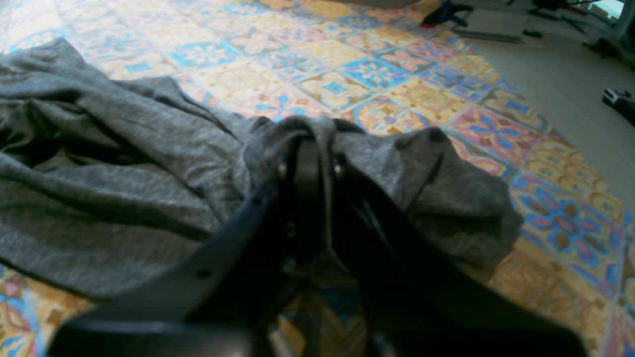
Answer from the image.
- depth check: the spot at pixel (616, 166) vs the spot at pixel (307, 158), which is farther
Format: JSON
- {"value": "spot at pixel (616, 166)"}
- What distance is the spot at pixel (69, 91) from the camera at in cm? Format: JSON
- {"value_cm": 19.9}
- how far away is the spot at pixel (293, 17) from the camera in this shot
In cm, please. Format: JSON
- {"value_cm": 54.0}
